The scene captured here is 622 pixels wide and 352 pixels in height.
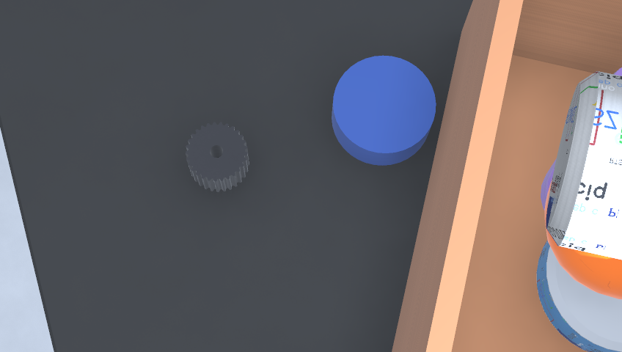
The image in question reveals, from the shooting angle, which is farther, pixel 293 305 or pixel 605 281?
pixel 293 305

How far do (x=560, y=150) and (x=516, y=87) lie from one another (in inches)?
7.45

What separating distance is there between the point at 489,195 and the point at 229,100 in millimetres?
162

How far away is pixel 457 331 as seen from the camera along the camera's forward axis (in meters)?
0.640

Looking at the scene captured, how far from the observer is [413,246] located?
0.655m

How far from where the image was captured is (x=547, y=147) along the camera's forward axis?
0.669 m

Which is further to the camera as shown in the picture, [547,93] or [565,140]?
[547,93]

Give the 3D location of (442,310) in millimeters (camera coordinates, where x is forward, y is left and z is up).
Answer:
(425, -49, -50)

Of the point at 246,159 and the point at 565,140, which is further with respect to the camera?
the point at 246,159

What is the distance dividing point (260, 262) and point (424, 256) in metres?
0.130

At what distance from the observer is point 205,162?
0.642 m

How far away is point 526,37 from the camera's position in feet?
2.151

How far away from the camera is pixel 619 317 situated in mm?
608

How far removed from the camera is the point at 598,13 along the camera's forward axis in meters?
0.605

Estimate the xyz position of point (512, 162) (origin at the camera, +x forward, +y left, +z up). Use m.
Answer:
(0.666, -0.117, 0.008)

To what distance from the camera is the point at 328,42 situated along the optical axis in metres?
0.687

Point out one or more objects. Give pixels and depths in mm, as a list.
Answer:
- gear (213, 148): 648 mm

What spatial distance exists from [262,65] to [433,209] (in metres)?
0.170
